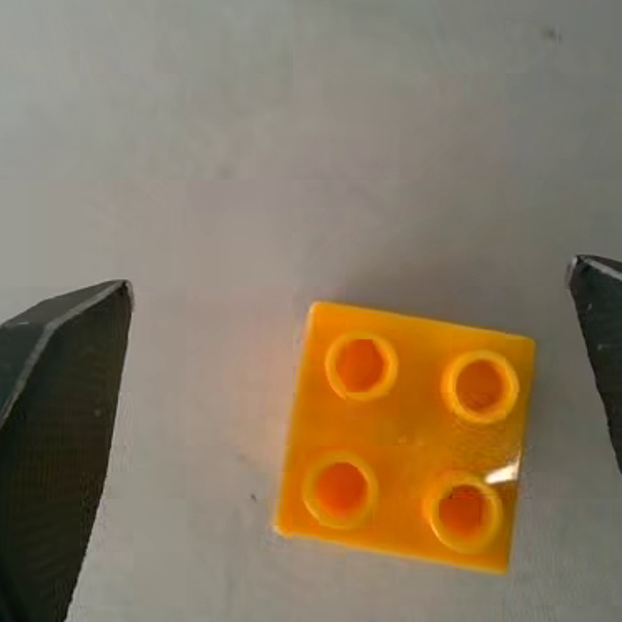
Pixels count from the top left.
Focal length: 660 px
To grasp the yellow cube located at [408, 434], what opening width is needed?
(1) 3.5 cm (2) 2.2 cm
(1)
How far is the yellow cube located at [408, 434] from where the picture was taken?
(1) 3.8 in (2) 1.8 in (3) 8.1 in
(1)
